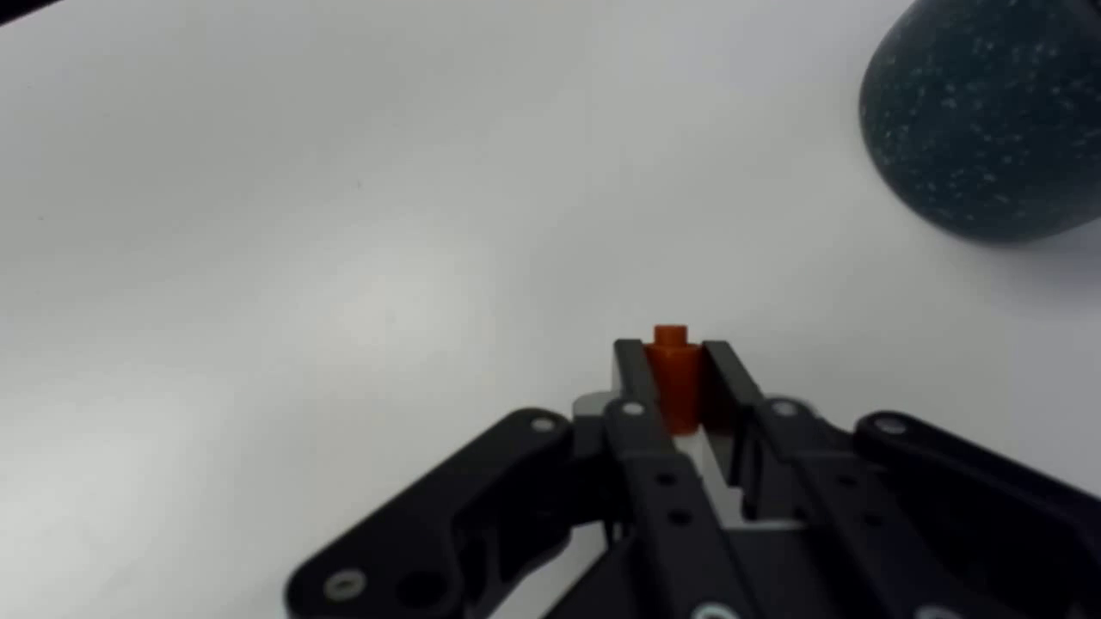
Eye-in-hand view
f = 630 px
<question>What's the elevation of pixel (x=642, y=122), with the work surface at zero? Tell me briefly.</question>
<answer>Measured up from the work surface, pixel (x=642, y=122) is at 0 mm.</answer>
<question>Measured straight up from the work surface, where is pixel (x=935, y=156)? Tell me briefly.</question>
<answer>Relative to the work surface, the height of pixel (x=935, y=156) is 29 mm.</answer>
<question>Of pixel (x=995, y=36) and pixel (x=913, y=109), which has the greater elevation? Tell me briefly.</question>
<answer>Of pixel (x=995, y=36) and pixel (x=913, y=109), pixel (x=995, y=36) is higher.</answer>
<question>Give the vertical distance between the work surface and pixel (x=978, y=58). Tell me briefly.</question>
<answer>Pixel (x=978, y=58) is 60 mm above the work surface.</answer>
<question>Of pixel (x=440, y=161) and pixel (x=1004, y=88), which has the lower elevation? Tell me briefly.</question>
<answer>Of pixel (x=440, y=161) and pixel (x=1004, y=88), pixel (x=440, y=161) is lower.</answer>
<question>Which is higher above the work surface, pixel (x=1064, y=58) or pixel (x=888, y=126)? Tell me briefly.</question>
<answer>Of pixel (x=1064, y=58) and pixel (x=888, y=126), pixel (x=1064, y=58) is higher.</answer>
